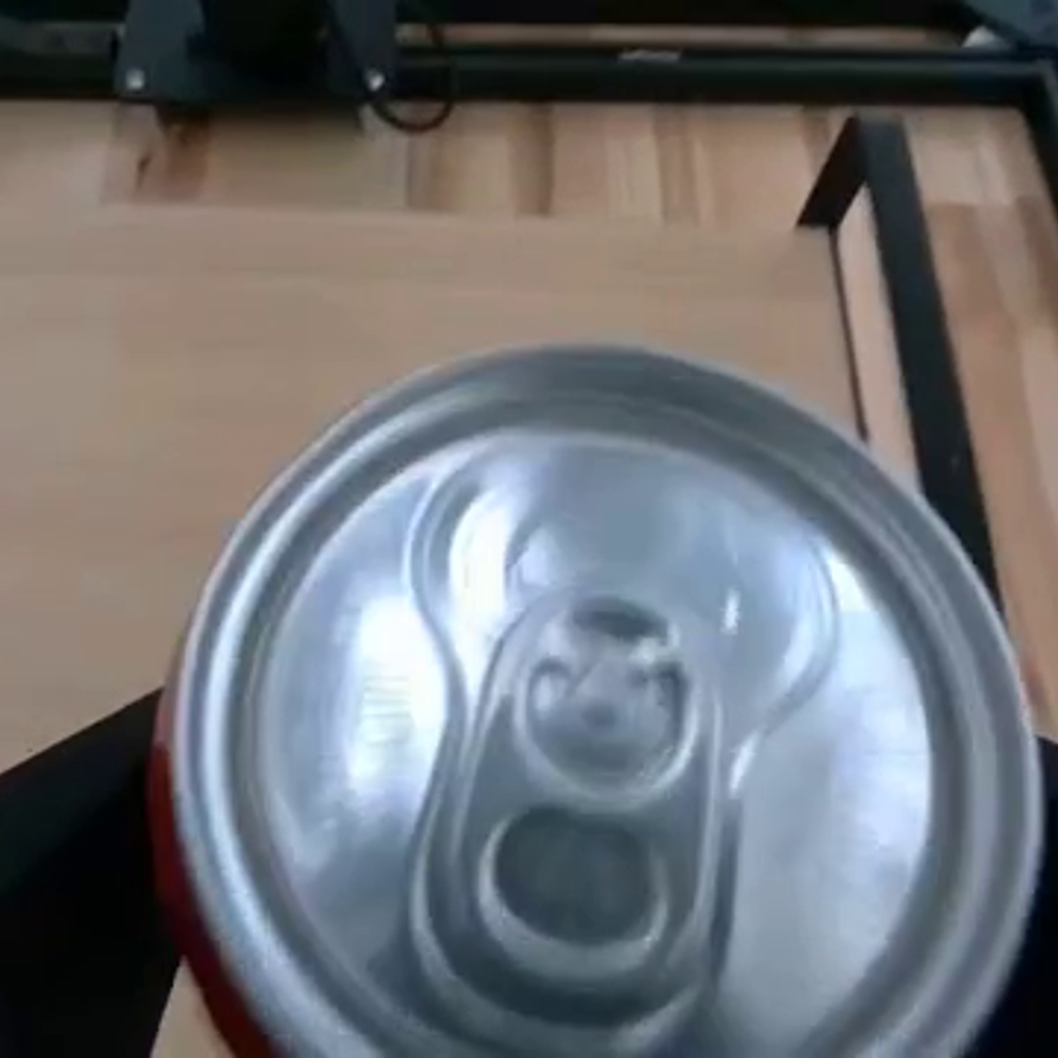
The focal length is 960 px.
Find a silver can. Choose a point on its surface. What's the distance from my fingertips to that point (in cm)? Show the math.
Where the fingertips would meet: pixel (536, 697), depth ≈ 10.9 cm
Silver can: pixel (609, 794), depth ≈ 6.5 cm
Forward = object depth - fingertip depth = 6.5 - 10.9 = -4.4 cm
Right of the fingertips ≈ 0.1 cm
Down from the fingertips ≈ -0.1 cm
Total distance = √(forward² + right² + down²) = √((-4.4)² + 0.1² + (-0.1)²) = 4.4 cm
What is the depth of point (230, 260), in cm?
23.8
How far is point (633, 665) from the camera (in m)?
0.069
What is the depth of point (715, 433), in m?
0.077
